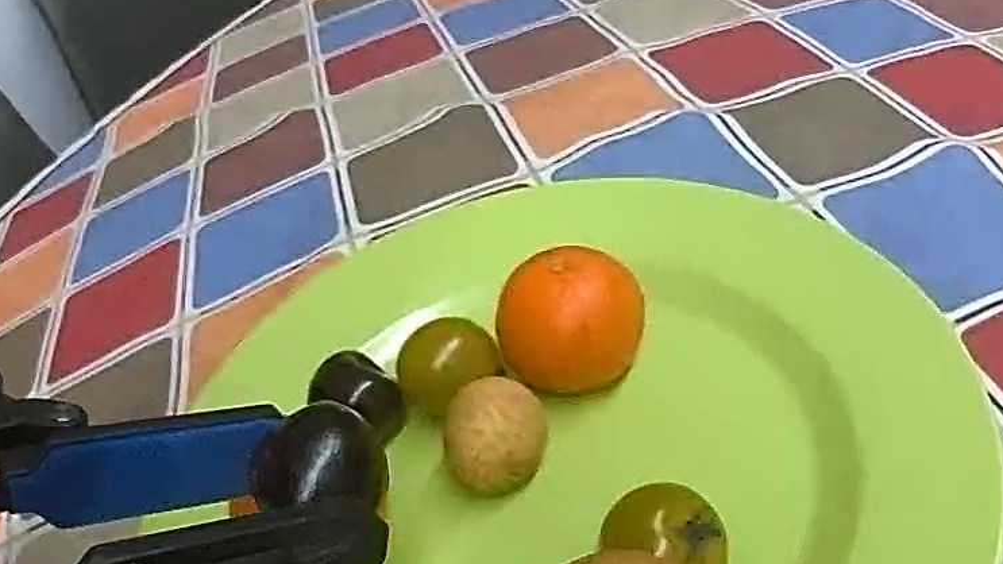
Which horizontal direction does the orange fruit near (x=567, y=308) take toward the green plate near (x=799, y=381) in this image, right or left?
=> right
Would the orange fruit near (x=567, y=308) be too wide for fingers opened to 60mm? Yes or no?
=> no
